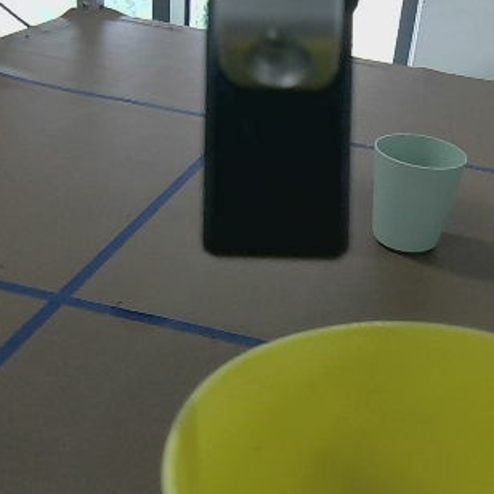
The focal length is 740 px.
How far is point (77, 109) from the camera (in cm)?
82.9
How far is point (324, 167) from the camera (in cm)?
9.0
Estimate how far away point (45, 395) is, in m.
0.427
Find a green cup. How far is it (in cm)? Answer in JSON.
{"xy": [416, 170], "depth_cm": 59.2}
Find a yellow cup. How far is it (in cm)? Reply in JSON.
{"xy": [374, 470], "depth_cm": 16.0}
